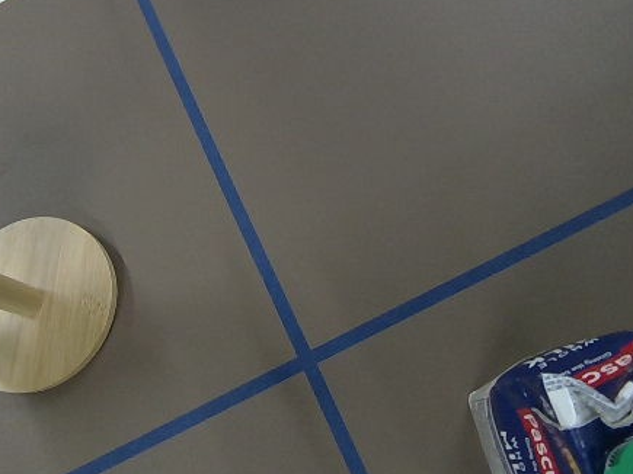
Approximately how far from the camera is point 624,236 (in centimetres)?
45.8

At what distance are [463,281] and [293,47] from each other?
0.226 metres

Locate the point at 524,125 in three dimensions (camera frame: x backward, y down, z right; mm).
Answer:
(-487, -80, 150)

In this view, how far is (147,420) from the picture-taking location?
0.468 meters

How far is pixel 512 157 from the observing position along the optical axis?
482 mm

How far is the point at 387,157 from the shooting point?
49.5cm

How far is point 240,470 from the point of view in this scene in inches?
17.77

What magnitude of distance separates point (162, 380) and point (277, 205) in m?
0.147

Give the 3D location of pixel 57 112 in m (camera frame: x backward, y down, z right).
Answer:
(-0.543, -0.101, -0.211)

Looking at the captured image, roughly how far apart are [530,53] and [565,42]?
0.027m

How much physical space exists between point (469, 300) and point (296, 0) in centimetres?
27.5

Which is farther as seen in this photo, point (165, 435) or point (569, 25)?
point (569, 25)

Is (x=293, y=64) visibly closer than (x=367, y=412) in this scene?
No

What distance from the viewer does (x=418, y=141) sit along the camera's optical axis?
0.495 metres

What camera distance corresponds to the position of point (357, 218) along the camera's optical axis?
486mm

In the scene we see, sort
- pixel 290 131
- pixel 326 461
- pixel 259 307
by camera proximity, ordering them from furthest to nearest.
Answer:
pixel 290 131 > pixel 259 307 > pixel 326 461

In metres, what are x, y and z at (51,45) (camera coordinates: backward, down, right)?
(-0.562, -0.162, -0.224)

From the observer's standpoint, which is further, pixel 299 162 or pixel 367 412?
pixel 299 162

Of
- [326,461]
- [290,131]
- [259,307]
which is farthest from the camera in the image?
[290,131]

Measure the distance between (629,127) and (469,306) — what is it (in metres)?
0.171

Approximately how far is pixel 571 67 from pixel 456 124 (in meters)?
0.094

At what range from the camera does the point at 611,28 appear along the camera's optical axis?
1.633ft

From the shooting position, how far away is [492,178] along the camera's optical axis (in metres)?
0.480
